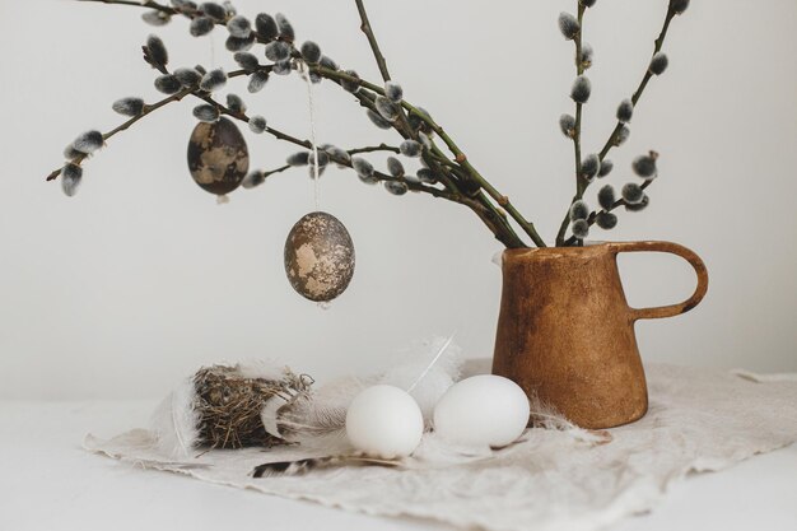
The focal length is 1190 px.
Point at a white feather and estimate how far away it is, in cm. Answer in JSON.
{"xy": [177, 422], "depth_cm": 74.7}
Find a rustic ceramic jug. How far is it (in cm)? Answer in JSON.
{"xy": [579, 329], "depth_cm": 76.4}
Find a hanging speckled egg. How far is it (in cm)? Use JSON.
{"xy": [318, 256], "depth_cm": 73.3}
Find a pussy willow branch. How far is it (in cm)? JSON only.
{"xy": [451, 145], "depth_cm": 76.7}
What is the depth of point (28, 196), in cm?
102.5
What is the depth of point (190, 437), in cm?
74.9
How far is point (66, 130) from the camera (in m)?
1.023
